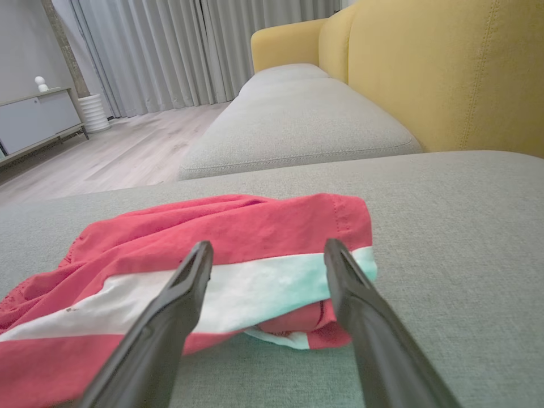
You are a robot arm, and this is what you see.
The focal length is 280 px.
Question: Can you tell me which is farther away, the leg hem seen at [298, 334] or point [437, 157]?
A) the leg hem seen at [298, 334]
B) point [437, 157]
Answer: B

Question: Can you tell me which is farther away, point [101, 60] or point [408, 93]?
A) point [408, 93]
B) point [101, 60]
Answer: B

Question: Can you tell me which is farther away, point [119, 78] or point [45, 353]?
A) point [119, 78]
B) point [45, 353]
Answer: A

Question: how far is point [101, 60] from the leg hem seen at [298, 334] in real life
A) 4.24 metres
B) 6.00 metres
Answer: A

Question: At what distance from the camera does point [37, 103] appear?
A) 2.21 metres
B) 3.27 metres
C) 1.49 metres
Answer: A

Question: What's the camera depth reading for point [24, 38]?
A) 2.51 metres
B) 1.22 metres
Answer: A

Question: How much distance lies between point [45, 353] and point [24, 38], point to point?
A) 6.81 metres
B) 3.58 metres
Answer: B

